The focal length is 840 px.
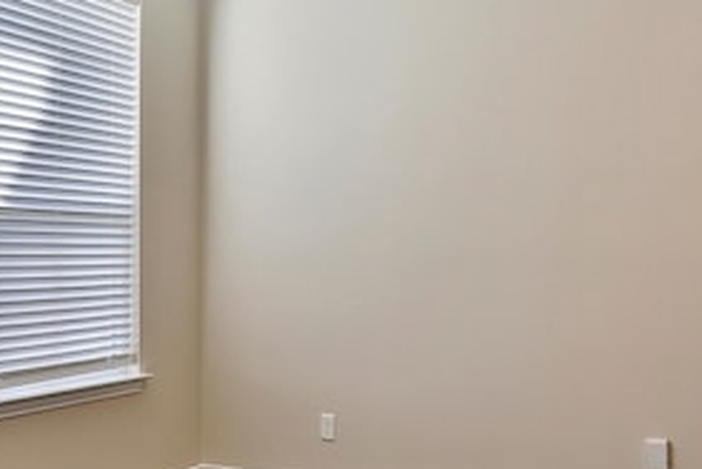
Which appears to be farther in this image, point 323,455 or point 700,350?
point 323,455

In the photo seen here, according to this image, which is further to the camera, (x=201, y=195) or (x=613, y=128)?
(x=201, y=195)

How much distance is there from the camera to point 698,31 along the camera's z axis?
301 centimetres

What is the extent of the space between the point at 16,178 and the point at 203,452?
1.61m

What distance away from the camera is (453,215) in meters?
3.48

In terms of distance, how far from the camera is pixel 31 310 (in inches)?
130

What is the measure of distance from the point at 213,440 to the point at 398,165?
1.62m

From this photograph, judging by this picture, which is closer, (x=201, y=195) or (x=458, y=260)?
(x=458, y=260)

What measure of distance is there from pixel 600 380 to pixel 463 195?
93 cm

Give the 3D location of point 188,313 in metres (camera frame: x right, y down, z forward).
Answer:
(-0.76, 0.38, 4.05)

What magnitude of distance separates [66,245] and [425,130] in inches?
60.4

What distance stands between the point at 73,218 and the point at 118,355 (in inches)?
25.2

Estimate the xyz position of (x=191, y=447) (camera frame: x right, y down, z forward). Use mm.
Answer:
(-756, 1027, 4044)

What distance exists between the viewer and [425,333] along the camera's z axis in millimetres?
3538

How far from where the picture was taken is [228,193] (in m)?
4.05

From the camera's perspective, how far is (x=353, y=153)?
3715 millimetres

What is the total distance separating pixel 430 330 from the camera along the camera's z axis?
3.53 metres

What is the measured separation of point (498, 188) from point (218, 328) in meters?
1.54

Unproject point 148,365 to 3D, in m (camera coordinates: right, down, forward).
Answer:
(-0.90, 0.59, 3.81)

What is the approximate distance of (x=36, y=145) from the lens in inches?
131

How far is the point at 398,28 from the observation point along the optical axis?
362cm
